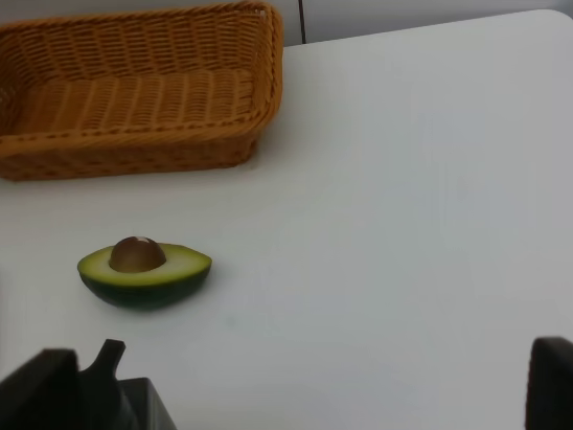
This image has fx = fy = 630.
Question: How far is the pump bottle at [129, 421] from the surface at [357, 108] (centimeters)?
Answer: ~39.2 centimeters

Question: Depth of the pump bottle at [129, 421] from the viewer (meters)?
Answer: ~0.279 meters

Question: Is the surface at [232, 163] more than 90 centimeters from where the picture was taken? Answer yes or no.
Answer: No

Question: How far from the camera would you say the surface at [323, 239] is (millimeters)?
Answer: ~488 millimeters

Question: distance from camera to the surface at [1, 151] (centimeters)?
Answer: ~49.6 centimeters

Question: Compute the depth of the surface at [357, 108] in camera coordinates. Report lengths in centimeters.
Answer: ~59.4 centimeters

